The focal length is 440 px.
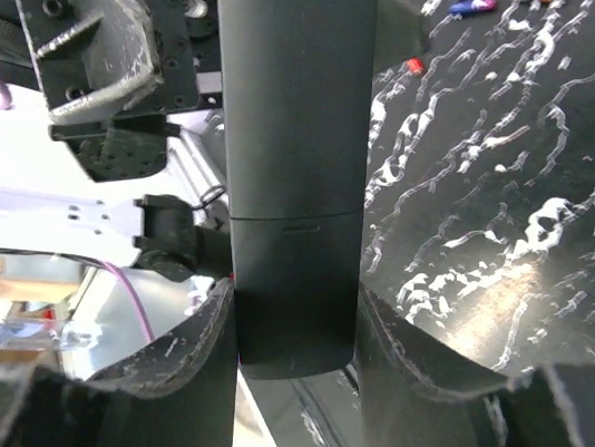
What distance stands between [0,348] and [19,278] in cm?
18.8

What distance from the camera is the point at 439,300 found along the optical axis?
14.82 inches

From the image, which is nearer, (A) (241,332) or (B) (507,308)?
(A) (241,332)

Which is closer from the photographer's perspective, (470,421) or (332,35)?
(470,421)

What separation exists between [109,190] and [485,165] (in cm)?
38.6

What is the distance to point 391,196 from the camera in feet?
1.436

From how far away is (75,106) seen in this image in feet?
0.502

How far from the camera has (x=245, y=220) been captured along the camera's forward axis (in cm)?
11.8

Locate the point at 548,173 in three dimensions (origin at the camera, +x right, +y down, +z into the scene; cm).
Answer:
(19.7, -3.9, 33.7)

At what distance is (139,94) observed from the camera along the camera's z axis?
12.7cm

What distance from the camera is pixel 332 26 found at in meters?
0.103

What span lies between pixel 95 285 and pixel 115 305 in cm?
12.0

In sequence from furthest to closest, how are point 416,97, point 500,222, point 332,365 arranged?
point 416,97
point 500,222
point 332,365

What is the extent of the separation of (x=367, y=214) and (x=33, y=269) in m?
0.795

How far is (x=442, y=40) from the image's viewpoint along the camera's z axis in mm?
438

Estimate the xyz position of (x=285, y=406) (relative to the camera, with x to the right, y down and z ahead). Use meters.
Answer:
(-0.013, 0.197, 0.465)

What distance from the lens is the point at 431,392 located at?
0.056 m

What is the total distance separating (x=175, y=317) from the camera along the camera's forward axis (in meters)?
0.663

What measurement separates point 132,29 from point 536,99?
347mm

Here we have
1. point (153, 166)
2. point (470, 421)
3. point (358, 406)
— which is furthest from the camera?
point (358, 406)

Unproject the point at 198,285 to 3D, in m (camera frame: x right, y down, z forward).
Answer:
(-0.143, 0.091, 0.637)

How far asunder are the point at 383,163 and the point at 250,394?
0.308 meters

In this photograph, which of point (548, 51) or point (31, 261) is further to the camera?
point (31, 261)
